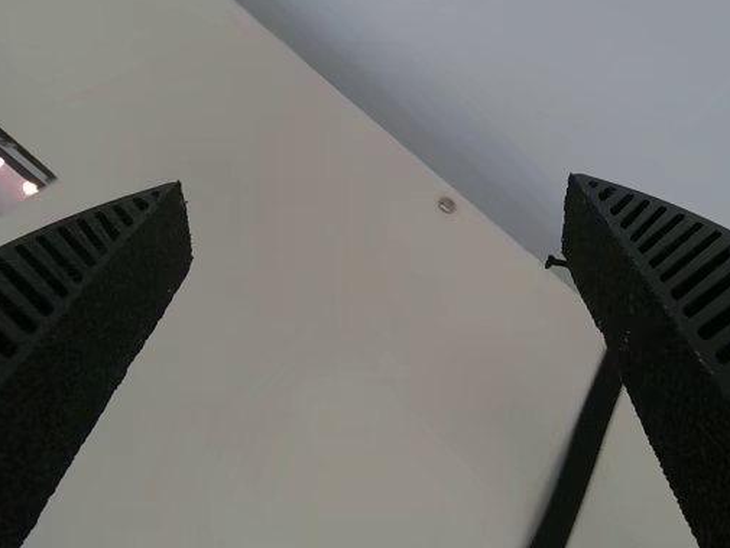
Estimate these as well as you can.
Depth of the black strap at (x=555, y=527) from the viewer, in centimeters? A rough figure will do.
35 centimeters
